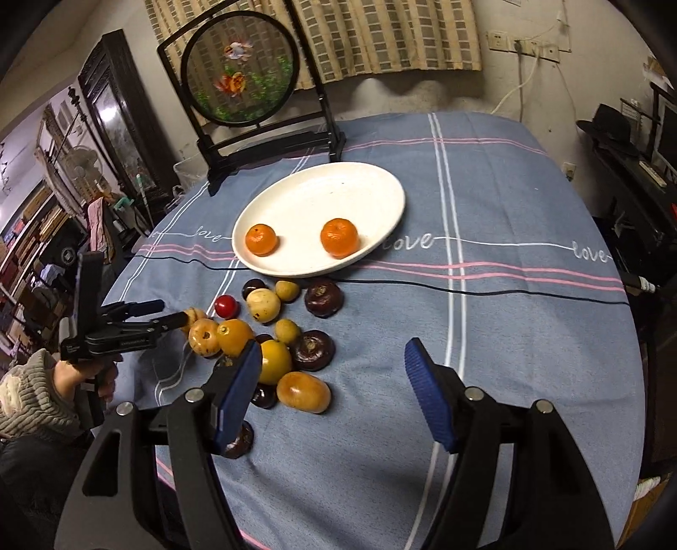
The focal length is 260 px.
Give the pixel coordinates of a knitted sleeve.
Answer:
[38, 389]

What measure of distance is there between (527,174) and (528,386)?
0.339 m

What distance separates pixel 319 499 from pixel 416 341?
167mm

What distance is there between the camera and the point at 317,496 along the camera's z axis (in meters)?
0.157

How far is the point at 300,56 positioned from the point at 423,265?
47.9cm

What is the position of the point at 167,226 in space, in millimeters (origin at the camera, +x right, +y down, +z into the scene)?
(-421, -125, 548)

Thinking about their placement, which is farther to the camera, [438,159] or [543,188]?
[438,159]

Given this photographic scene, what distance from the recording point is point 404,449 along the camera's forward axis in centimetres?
16.6

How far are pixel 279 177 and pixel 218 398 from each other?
533 mm

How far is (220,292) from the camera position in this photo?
0.355 meters

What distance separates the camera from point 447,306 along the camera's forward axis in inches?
9.26

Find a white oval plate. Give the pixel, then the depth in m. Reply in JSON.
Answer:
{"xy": [360, 186], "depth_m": 0.407}

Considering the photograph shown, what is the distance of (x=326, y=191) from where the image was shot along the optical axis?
1.411 feet

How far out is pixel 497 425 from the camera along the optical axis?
2.20 inches

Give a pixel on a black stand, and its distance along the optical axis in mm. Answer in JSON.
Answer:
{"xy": [241, 76], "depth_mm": 423}

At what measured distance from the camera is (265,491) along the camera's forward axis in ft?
0.535

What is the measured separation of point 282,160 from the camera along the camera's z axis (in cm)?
59.1

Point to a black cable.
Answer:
(508, 292)

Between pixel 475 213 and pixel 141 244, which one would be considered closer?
pixel 475 213

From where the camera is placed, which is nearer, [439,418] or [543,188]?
[439,418]

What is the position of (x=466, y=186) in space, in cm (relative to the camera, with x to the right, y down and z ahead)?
(19.4, -13.3, 33.4)
